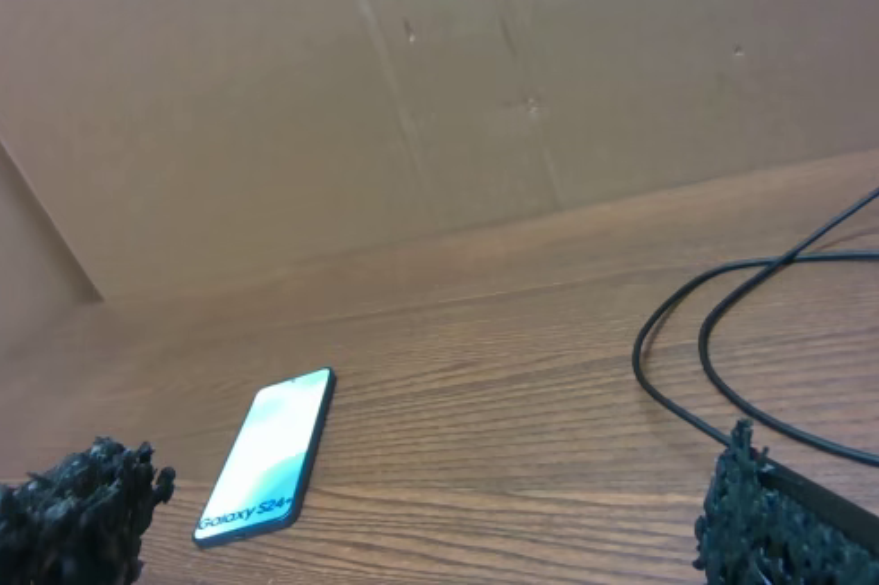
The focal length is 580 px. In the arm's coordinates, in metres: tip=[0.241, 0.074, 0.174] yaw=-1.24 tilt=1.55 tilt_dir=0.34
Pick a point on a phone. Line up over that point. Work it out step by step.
Phone: at (253, 505)
Going straight down, the gripper lands: below the picture
Gap right in the picture ≈ -0.197 m
Gap up in the picture ≈ 0.203 m
Picture right, in the arm's axes = (cos(yaw), sin(yaw)) = (cos(-1.24), sin(-1.24)) = (0.325, -0.946)
Picture up, in the arm's axes = (-sin(yaw), cos(yaw)) = (0.946, 0.325)
Move = gap right × picture right + gap up × picture up = -0.197 × (0.325, -0.946) + 0.203 × (0.946, 0.325) = (0.128, 0.252) m
New position = tip + move = (0.241, 0.074) + (0.128, 0.252) = (0.369, 0.326) m
Length of the move = √(0.128² + 0.252²) = 0.283 m
Already lined up (within 0.02 m)? 0.283 ≥ 0.02, so no
